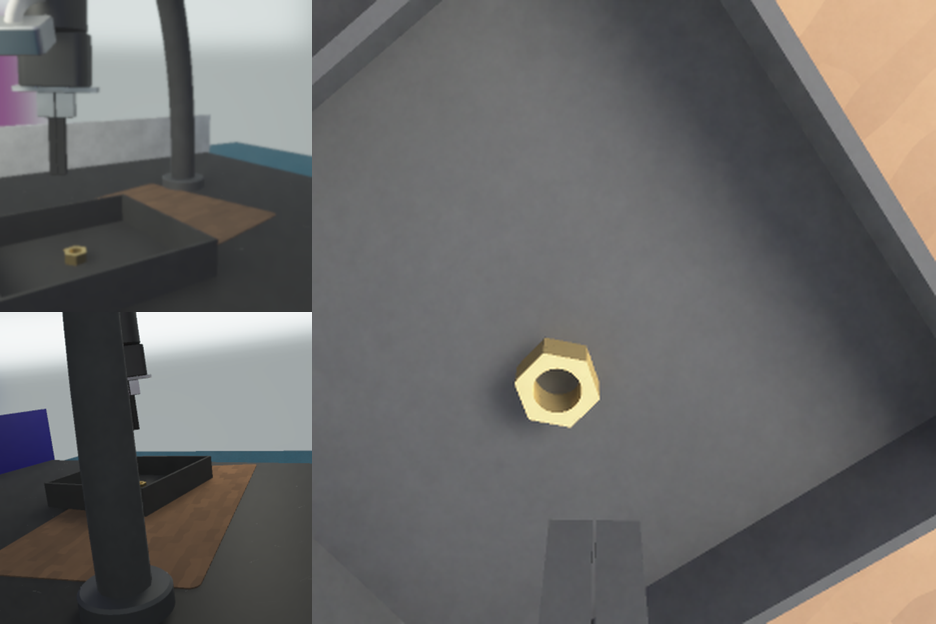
Depth to the nut at x=555, y=402, please. (Unit: inches) Roughly is fine.
=> 11 inches
Range to the tray at x=488, y=238 (inches)? Roughly is fine.
=> 10 inches
distance camera the point at x=598, y=302
(Unit: inches) Roughly is fine.
=> 10 inches
What distance separates the point at x=499, y=406 from the camera (inches)? Roughly is fine.
=> 11 inches
From the camera, how far is the point at x=840, y=28 (inches)? Roughly is fine.
=> 9 inches
Measure the point at x=332, y=485 to the tray at x=488, y=238, straight line. (Unit: inches) Roughly is fine.
=> 5 inches
Tell me how far into the scene the point at x=332, y=485 sits, measured from the camera. (Unit: inches) Roughly is fine.
=> 11 inches
